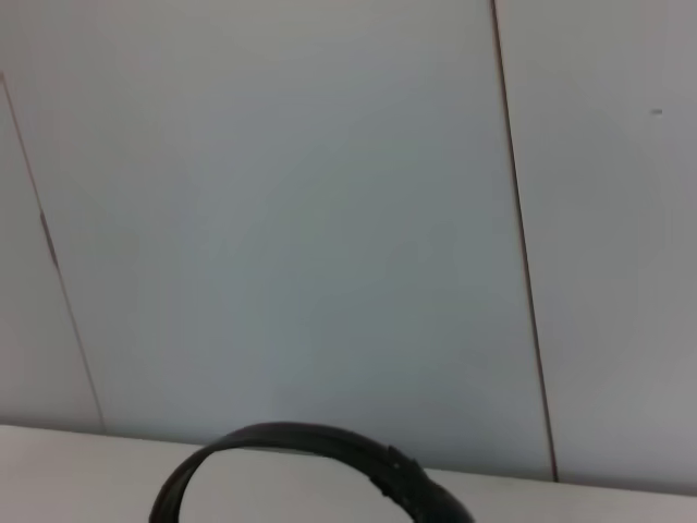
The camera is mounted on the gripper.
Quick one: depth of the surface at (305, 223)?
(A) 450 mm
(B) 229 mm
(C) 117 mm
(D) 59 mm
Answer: A
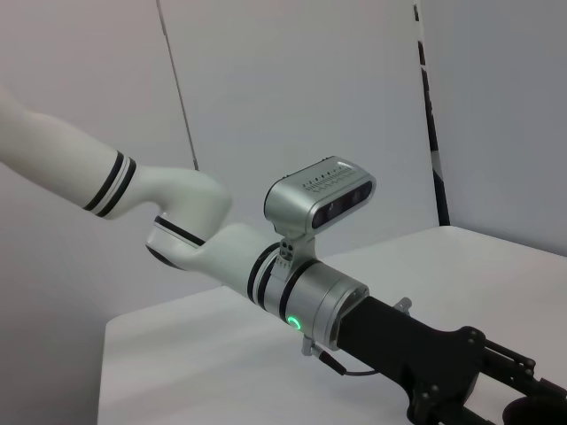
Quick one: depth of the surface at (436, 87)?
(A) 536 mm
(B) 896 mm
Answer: B
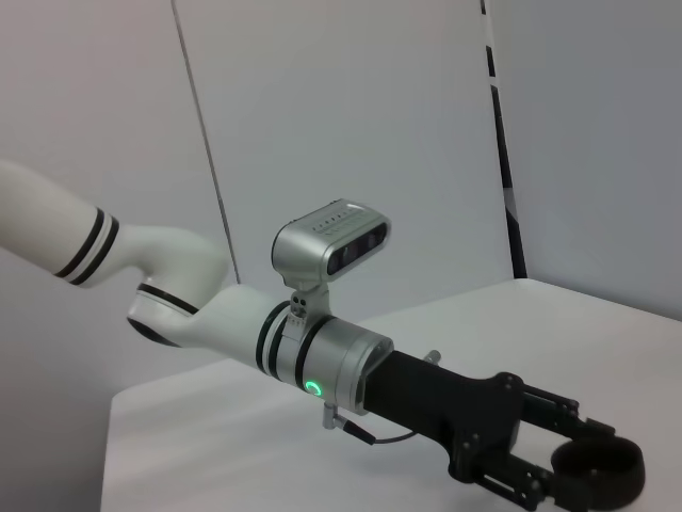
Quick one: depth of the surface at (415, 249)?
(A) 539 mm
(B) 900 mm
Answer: B
